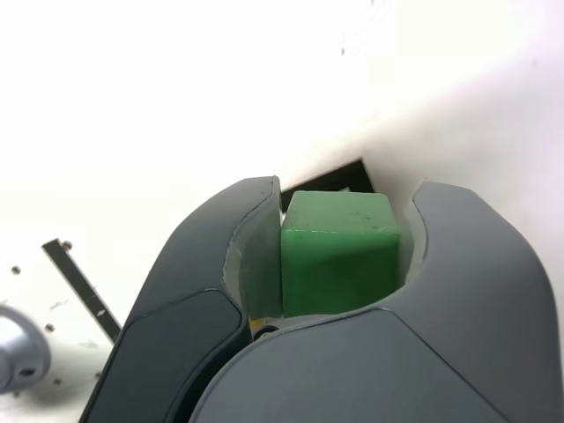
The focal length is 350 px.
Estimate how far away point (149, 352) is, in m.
0.063
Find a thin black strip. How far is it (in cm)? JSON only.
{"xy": [57, 255], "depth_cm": 31.0}
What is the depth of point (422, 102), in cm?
24.1
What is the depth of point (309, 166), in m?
0.263
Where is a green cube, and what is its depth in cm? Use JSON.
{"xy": [339, 240], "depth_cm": 10.6}
